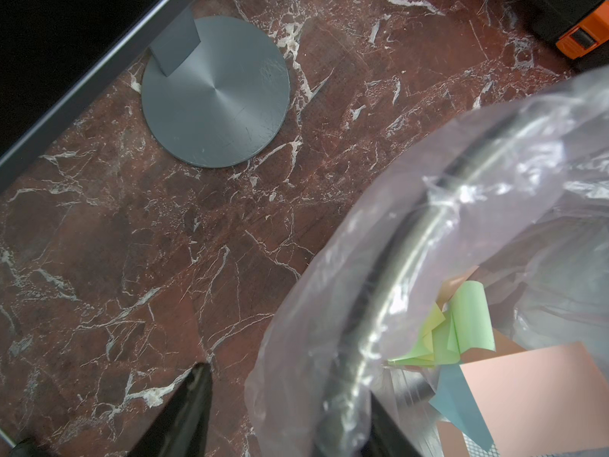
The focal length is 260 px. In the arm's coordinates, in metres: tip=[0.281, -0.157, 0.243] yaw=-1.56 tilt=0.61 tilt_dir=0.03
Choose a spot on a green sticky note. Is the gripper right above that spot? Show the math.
Green sticky note: at (467, 303)
Spot straight below the gripper: (272, 297)
Offset right in the picture: about 0.164 m
Offset up in the picture: about 0.006 m, ignoring height (the point only appears below the landing spot because of the viewpoint)
Picture right, in the arm's axes = (cos(yaw), sin(yaw)) = (cos(-1.56), sin(-1.56)) = (0.011, -1.000)
Picture up, in the arm's axes = (-sin(yaw), cos(yaw)) = (1.000, 0.011)
Move = offset right * picture right + offset up * picture up = 0.164 * (0.011, -1.000) + 0.006 * (1.000, 0.011) = (0.008, -0.164) m
Target = tip + move = (0.281, -0.157) + (0.008, -0.164) = (0.289, -0.321) m
Length of the move = sqrt(0.008^2 + (-0.164)^2) = 0.164 m
Lined up (within 0.02 m)? 0.164 >= 0.02, so no
